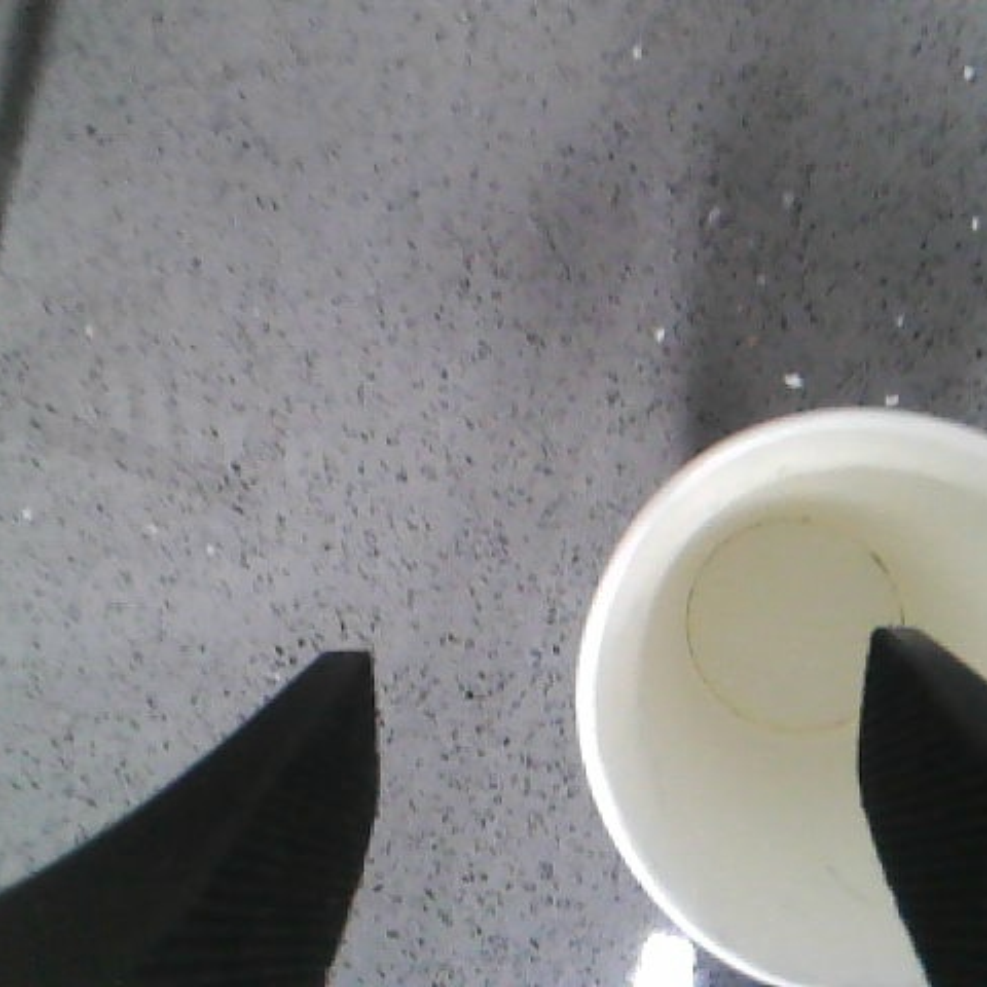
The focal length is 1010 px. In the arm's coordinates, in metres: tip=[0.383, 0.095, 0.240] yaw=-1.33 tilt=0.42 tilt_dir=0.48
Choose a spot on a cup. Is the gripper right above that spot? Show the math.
Cup: pixel (763, 735)
Where the gripper would land: (632, 651)
Gap right in the picture ≈ 0.028 m
Gap up in the picture ≈ -0.040 m
Picture right, in the arm's axes = (cos(yaw), sin(yaw)) = (cos(-1.33), sin(-1.33)) = (0.238, -0.971)
Picture up, in the arm's axes = (-sin(yaw), cos(yaw)) = (0.971, 0.238)
Move = gap right × picture right + gap up × picture up = 0.028 × (0.238, -0.971) + (-0.040) × (0.971, 0.238) = (-0.032, -0.037) m
New position = tip + move = (0.383, 0.095) + (-0.032, -0.037) = (0.351, 0.058) m
Length of the move = √((-0.032)² + (-0.037)²) = 0.049 m
Lined up (within 0.02 m)? 0.049 ≥ 0.02, so no
